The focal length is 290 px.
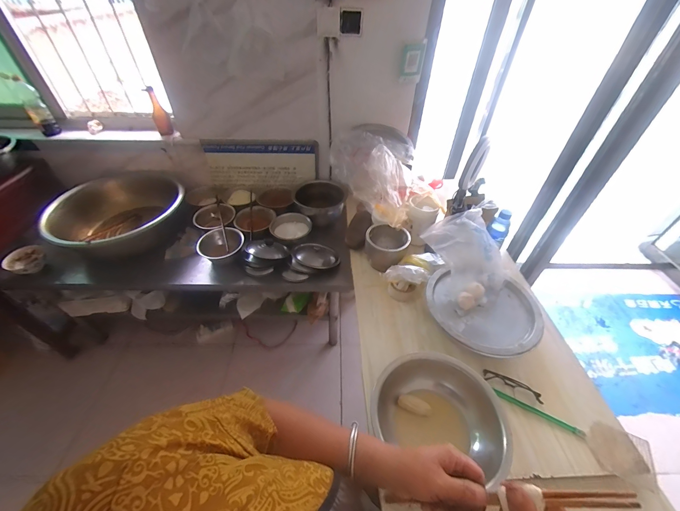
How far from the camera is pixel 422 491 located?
1.074 ft

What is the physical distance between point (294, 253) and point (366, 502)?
939 mm

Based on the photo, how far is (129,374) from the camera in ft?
5.090

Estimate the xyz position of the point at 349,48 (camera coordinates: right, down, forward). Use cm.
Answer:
(3.7, -79.0, 110.9)

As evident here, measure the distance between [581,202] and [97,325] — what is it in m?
2.112

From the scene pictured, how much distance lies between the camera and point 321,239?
138.7 centimetres

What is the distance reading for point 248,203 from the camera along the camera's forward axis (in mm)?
1392

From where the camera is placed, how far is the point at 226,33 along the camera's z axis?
1.026 meters

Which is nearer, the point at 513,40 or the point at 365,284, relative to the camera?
the point at 365,284

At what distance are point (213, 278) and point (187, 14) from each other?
92.8 centimetres

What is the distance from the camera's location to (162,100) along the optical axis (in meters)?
1.195

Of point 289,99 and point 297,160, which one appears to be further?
point 297,160

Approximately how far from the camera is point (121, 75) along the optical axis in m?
1.425

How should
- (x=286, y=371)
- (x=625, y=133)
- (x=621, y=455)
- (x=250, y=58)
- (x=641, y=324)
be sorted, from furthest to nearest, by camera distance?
(x=641, y=324), (x=286, y=371), (x=250, y=58), (x=625, y=133), (x=621, y=455)

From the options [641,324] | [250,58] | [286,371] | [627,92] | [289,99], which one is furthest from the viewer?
[641,324]

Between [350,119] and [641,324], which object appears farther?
[641,324]

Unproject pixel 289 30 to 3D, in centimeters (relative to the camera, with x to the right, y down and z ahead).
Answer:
(-17.5, -78.4, 101.1)

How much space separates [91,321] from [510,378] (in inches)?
69.56

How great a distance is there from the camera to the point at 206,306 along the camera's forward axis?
142.8 centimetres

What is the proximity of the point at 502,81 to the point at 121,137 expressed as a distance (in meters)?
1.745

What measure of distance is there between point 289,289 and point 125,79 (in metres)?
1.319

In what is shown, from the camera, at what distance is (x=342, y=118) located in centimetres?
129.5

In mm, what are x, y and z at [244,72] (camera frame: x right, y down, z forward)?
(-361, -690, 1094)
